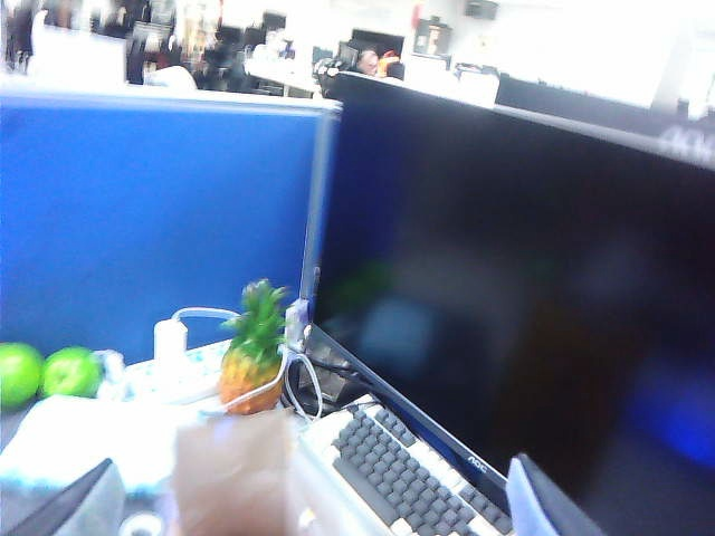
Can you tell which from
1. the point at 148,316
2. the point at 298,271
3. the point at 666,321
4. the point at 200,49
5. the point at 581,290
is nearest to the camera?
the point at 666,321

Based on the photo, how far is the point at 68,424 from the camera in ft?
2.122

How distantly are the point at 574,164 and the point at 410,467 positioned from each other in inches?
18.52

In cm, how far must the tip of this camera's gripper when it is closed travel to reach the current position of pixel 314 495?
66.0

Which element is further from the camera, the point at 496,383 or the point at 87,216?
the point at 87,216

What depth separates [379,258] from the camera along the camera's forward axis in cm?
63.0

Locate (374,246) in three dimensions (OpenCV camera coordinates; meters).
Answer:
(0.014, -0.025, 0.632)

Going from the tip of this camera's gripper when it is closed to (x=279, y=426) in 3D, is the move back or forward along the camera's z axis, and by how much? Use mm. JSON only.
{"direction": "forward", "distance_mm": 324}

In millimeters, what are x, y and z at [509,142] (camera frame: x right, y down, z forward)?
(138, -117, 482)

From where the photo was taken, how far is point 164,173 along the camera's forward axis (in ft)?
2.477

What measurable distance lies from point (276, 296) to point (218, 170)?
0.229 metres

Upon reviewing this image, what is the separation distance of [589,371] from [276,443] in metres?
0.279

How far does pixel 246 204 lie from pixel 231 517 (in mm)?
578

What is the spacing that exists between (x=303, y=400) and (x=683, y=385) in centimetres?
55.2

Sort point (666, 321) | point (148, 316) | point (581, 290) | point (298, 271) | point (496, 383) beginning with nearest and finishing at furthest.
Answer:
point (666, 321) < point (581, 290) < point (496, 383) < point (148, 316) < point (298, 271)

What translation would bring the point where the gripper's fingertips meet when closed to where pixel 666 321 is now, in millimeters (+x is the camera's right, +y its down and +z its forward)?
(248, 6, 309)

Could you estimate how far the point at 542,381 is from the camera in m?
0.490

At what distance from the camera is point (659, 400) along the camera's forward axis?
1.364 feet

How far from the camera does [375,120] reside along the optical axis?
1.967ft

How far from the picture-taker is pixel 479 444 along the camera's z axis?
556mm

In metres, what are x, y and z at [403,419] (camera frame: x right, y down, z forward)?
(0.062, 0.239, 0.794)

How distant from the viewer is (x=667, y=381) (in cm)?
41.0

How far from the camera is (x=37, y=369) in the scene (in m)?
0.695

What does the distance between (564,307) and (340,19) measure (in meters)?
3.655

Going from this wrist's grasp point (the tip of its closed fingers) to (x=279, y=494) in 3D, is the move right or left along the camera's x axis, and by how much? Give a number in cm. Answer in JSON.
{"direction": "left", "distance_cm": 5.7}

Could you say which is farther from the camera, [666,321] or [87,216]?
[87,216]

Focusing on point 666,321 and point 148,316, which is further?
point 148,316
